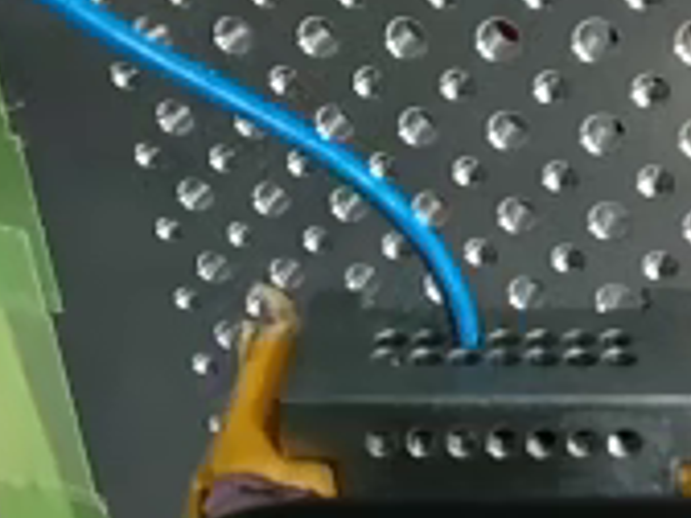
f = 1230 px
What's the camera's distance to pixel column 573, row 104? About 0.243m
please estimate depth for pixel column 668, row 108 About 0.235m
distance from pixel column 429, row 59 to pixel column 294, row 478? About 0.151m
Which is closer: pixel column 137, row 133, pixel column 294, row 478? Pixel column 294, row 478
